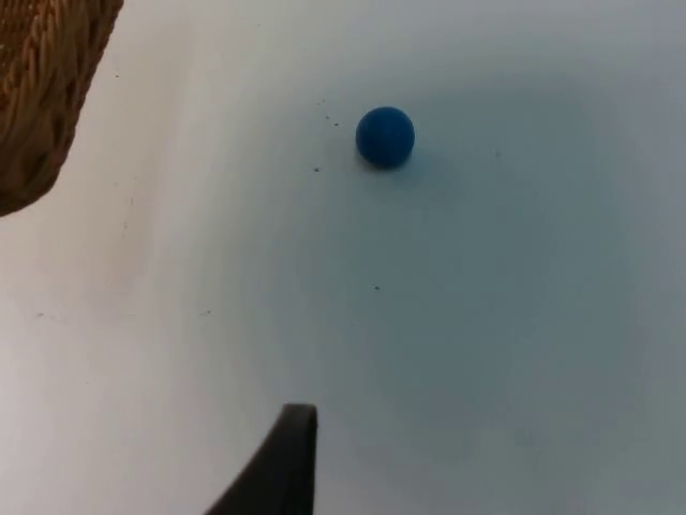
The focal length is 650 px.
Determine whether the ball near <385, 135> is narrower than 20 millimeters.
No.
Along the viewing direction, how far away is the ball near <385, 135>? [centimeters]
The distance between the lens and the ball near <385, 135> is 46.1 centimeters.
